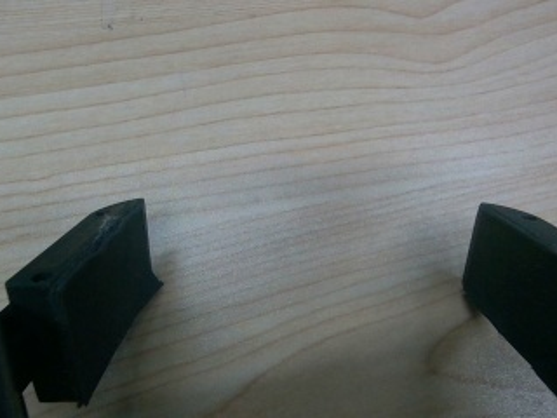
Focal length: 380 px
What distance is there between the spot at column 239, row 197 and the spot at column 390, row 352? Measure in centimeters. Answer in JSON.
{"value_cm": 5.8}
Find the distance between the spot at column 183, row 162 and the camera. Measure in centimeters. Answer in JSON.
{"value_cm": 11.7}
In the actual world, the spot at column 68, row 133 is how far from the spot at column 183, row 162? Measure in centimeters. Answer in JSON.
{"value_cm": 4.0}
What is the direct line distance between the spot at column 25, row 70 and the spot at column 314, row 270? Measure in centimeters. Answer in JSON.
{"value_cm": 12.5}
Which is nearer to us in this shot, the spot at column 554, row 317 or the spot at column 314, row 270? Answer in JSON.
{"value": "spot at column 554, row 317"}
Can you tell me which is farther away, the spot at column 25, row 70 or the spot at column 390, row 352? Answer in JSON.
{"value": "spot at column 25, row 70"}
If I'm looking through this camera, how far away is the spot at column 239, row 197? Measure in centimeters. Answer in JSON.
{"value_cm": 11.2}
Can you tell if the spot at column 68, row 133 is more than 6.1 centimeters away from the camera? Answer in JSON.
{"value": true}
